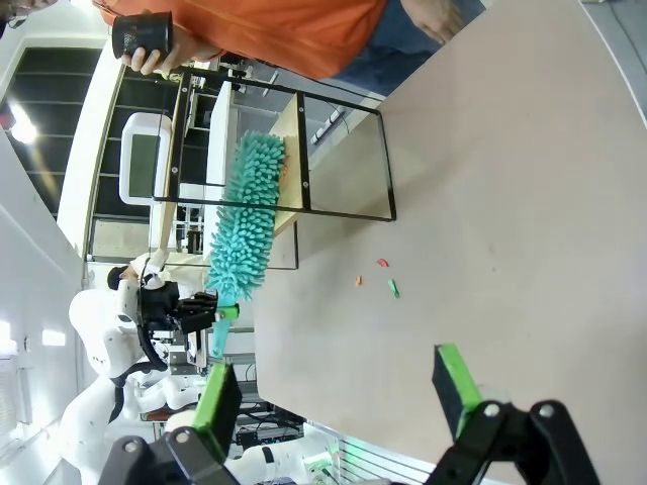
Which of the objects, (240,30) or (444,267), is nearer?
(444,267)

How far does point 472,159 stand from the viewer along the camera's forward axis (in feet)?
1.387

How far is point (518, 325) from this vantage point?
1.162 ft

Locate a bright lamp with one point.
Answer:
(18,125)

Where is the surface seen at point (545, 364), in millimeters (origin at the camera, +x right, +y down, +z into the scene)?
(231, 119, 316)

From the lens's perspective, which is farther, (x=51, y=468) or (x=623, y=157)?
(x=51, y=468)

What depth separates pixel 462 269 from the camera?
435mm

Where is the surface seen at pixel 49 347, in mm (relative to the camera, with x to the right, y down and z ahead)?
(-3209, 1134, 3254)

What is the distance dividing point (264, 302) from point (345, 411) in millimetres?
546

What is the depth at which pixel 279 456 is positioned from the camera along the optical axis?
0.916m

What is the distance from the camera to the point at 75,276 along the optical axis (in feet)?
14.906

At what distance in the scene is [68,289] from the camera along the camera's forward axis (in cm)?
420.3

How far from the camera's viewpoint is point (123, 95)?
551.8 centimetres

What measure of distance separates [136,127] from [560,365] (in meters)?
0.583

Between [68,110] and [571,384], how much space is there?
699.4 cm

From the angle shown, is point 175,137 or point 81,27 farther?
point 81,27

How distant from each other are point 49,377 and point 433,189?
4509 millimetres

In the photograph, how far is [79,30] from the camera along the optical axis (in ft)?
14.831
